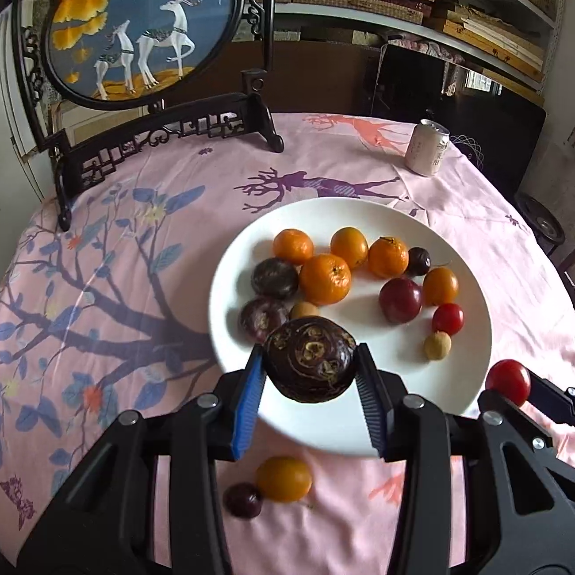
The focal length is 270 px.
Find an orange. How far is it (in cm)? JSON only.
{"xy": [325, 276], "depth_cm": 21.8}
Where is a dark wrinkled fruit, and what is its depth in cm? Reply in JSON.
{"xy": [261, 316], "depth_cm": 20.4}
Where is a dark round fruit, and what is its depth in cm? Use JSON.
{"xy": [310, 352], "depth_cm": 10.6}
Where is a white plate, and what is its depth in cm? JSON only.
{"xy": [332, 426], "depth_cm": 17.5}
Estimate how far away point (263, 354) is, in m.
0.114
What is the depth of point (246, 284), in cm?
23.7
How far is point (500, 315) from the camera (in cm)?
25.6
